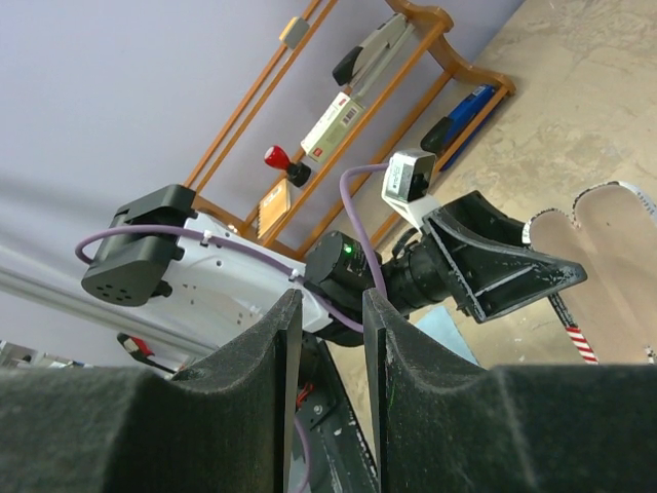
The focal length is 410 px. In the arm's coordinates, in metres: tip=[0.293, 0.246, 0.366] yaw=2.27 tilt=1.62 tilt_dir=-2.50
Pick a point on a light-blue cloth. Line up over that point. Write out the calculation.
Light-blue cloth: at (436, 324)
Where the gripper would land: (636, 474)
Gap right in the image ≈ -0.147 m
Gap up in the image ≈ 0.209 m
Image right, in the arm's axes = (cos(yaw), sin(yaw)) = (cos(2.27), sin(2.27)) = (-0.644, 0.765)
Image up, in the arm's axes = (-sin(yaw), cos(yaw)) = (-0.765, -0.644)
Move = gap right × image right + gap up × image up = -0.147 × (-0.644, 0.765) + 0.209 × (-0.765, -0.644) = (-0.065, -0.247) m
Target = tip + move = (0.293, 0.246) + (-0.065, -0.247) = (0.228, -0.001) m
Length of the move = √((-0.065)² + (-0.247)²) = 0.255 m
Already lined up (within 0.02 m)? 0.255 ≥ 0.02, so no
